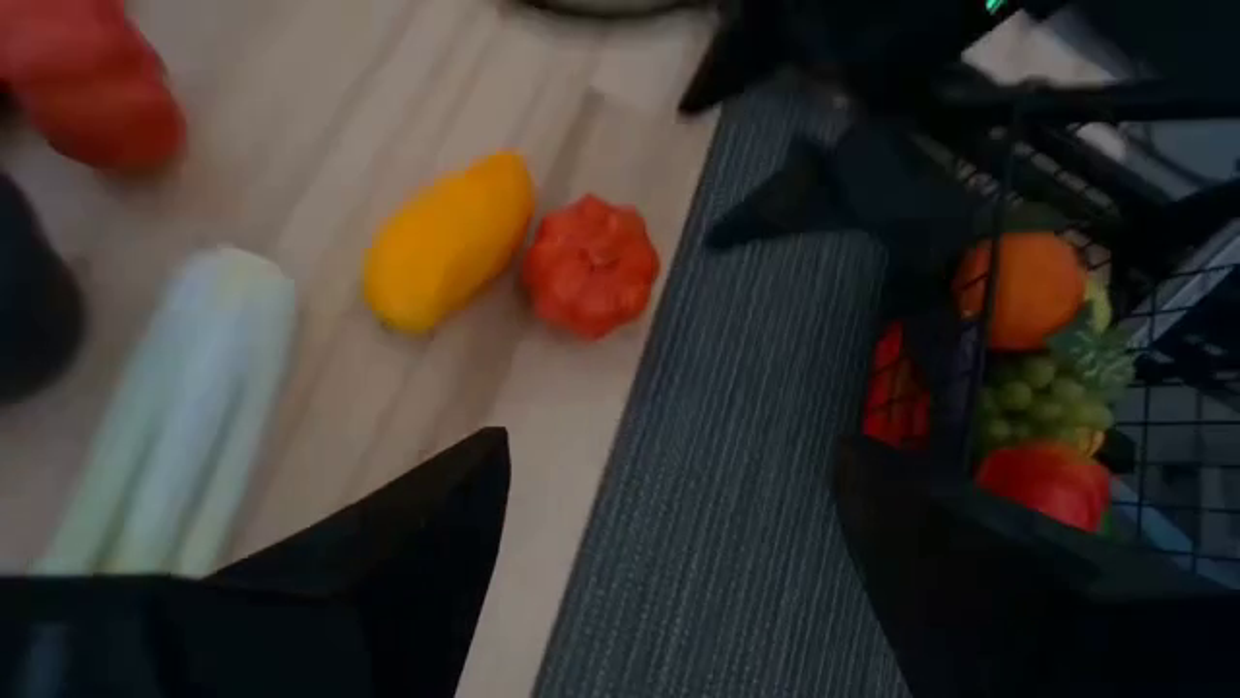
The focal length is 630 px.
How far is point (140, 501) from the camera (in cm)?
26.0
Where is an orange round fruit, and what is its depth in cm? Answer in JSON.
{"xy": [1039, 280], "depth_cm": 36.7}
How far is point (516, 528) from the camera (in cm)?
34.0
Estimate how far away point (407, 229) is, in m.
0.313
